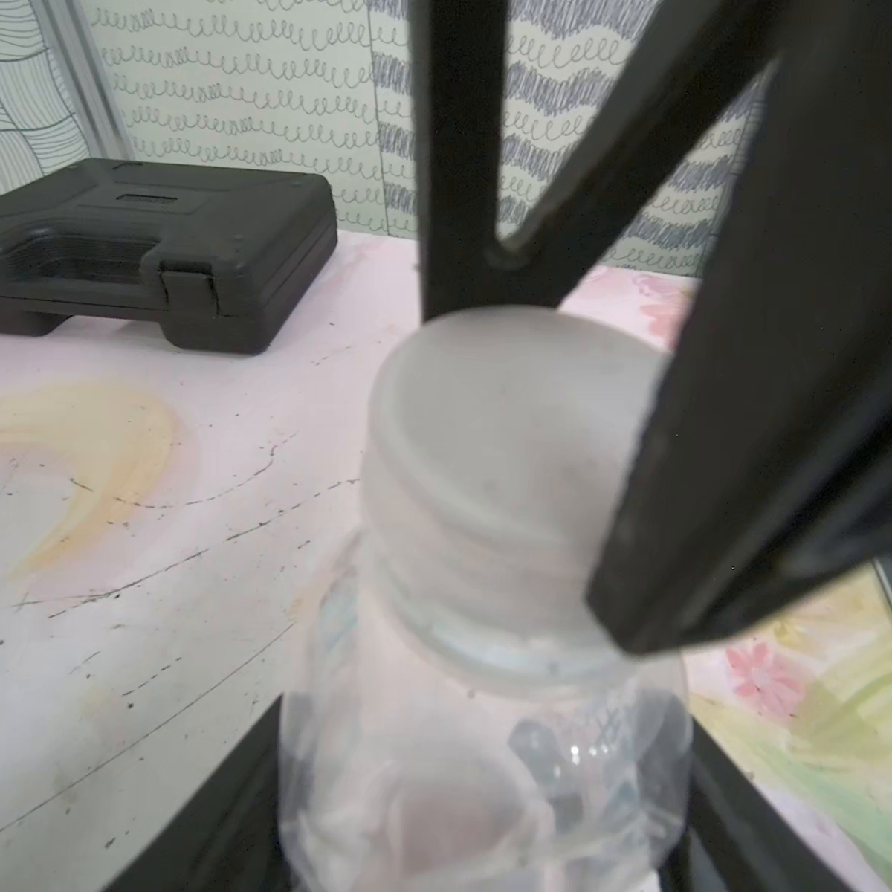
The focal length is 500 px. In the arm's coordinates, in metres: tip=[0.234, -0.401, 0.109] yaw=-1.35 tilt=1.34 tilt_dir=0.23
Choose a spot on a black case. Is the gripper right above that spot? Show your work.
Black case: pixel (196, 249)
Spot straight below the gripper: (480, 859)
Offset right in the image: about -0.179 m
Offset up in the image: about 0.278 m
Image right, in the arm's axes = (cos(yaw), sin(yaw)) = (cos(-1.35), sin(-1.35)) = (0.219, -0.976)
Image up, in the arm's axes = (-sin(yaw), cos(yaw)) = (0.976, 0.219)
Move = offset right * image right + offset up * image up = -0.179 * (0.219, -0.976) + 0.278 * (0.976, 0.219) = (0.232, 0.236) m
New position = tip + move = (0.234, -0.401) + (0.232, 0.236) = (0.466, -0.165) m
Distance to move = sqrt(0.232^2 + 0.236^2) = 0.331 m
Lined up (within 0.02 m)? 0.331 >= 0.02, so no
